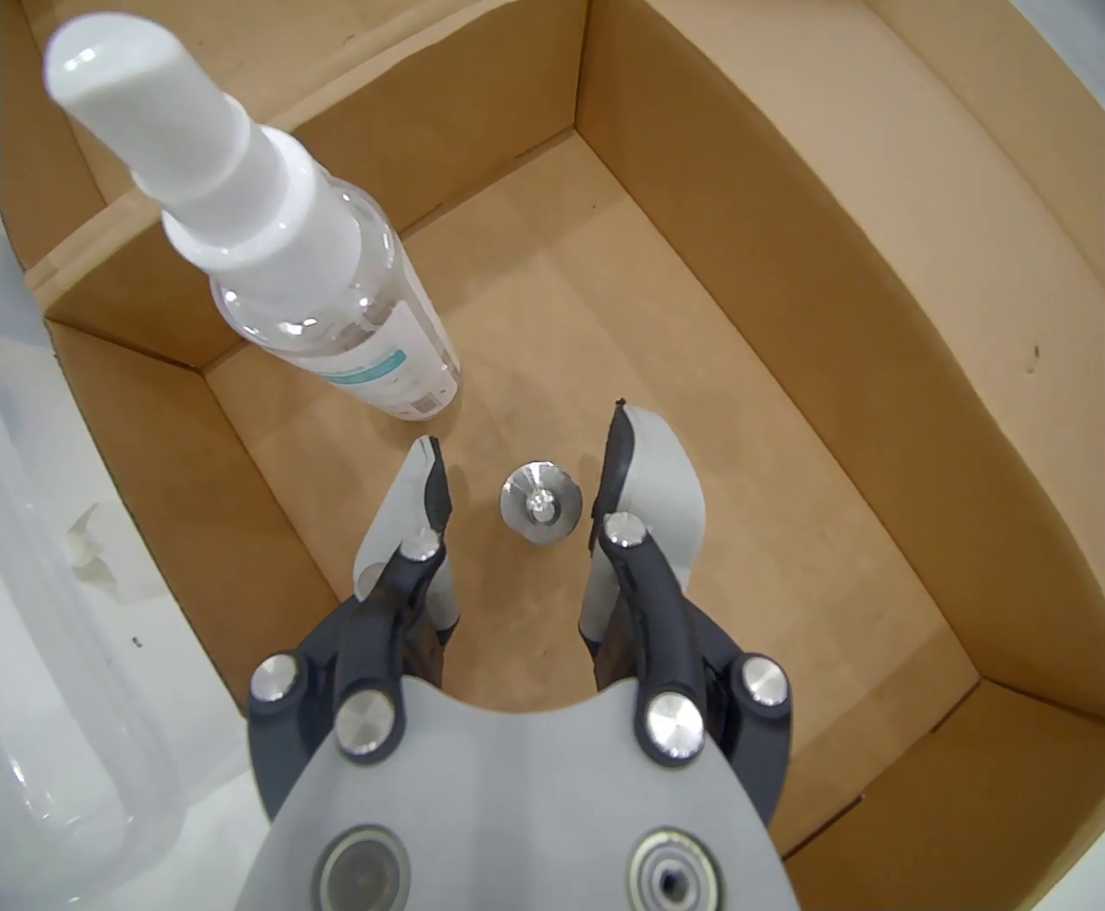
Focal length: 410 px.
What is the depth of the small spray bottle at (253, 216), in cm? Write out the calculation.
Actual span ~ 2.5 cm
Endpoints: (207, 273), (306, 152)
Span in the image = sqrt((306 - 207)**2 + (273 - 152)**2) = 156 px
Distance = focal length * actual span / span in the image = 410 * 2.5 / 156 = 6.6 cm
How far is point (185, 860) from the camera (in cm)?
14.7
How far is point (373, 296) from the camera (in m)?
0.08
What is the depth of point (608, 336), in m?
0.18
